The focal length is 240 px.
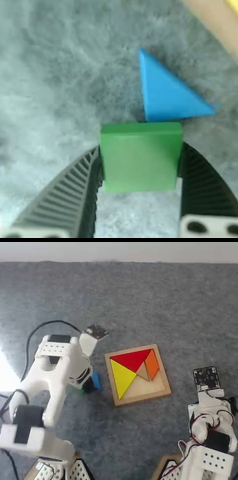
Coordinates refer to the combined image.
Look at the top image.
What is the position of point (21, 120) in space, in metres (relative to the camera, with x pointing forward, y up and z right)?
(0.134, -0.001, -0.053)

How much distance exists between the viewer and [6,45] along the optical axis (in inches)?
4.45

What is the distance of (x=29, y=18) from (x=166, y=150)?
8.4 centimetres

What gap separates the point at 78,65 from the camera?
11.5cm

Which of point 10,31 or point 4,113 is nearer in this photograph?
point 10,31

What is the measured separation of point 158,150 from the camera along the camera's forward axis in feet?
0.37

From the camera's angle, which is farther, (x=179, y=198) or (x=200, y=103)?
(x=179, y=198)

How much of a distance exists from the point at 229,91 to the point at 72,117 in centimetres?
8.4

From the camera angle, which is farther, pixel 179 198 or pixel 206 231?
pixel 179 198

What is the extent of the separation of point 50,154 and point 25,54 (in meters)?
0.06

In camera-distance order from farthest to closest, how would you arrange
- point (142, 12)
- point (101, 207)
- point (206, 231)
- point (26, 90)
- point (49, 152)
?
point (101, 207), point (49, 152), point (26, 90), point (142, 12), point (206, 231)

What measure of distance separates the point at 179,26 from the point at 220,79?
35 mm

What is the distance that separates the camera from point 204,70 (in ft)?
0.37

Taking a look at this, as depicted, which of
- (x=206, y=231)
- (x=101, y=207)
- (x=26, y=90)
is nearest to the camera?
(x=206, y=231)

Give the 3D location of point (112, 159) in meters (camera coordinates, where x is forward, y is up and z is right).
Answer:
(0.116, -0.020, -0.003)

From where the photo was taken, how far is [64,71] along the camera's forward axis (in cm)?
11.7

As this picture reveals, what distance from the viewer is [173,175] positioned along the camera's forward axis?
119 mm

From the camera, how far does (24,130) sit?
0.14 meters

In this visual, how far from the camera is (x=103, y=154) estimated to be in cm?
11.5

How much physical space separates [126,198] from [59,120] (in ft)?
0.23

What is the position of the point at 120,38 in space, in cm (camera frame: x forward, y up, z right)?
(10.7, 3.6, 0.1)

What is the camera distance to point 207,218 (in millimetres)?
74
